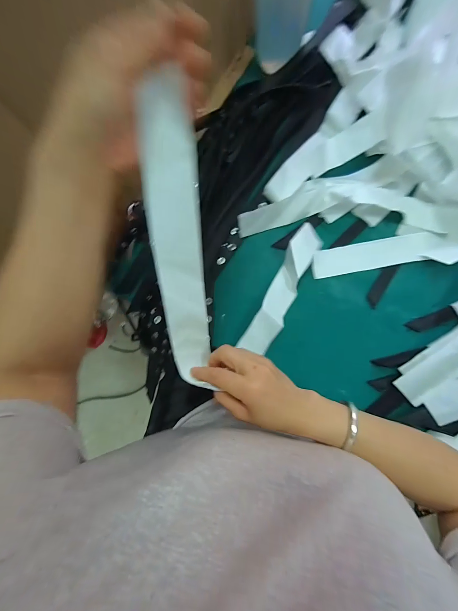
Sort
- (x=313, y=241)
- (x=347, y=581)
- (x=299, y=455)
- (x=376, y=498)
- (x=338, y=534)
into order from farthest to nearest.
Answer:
(x=313, y=241) > (x=299, y=455) > (x=376, y=498) > (x=338, y=534) > (x=347, y=581)

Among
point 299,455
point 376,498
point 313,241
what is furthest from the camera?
point 313,241

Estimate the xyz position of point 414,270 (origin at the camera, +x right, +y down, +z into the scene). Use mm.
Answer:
(291, -54, 419)

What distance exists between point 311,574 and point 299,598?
0.017 meters

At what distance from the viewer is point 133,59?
188mm

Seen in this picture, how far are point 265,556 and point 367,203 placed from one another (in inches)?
18.63

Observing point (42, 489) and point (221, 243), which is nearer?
point (42, 489)

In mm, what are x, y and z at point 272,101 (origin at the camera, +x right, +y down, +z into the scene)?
(74, -347, 455)

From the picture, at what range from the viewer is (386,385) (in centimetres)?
39.4

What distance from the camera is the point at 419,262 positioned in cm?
41.8

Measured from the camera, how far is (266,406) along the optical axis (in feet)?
0.927

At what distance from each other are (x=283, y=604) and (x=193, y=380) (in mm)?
194

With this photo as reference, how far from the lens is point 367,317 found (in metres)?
0.419

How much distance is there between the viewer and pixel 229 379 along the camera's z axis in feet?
0.942

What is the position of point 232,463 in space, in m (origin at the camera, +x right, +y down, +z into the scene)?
(0.003, 0.139, 0.235)

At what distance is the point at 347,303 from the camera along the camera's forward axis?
42.5cm

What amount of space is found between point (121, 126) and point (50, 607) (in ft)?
0.977

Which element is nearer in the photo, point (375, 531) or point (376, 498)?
point (375, 531)

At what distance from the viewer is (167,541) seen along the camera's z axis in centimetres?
17.5

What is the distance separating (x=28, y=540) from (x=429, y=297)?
521 millimetres

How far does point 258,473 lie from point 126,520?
4.28 inches

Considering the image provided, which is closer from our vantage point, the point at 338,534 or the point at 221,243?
the point at 338,534

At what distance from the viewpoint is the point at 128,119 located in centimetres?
20.5
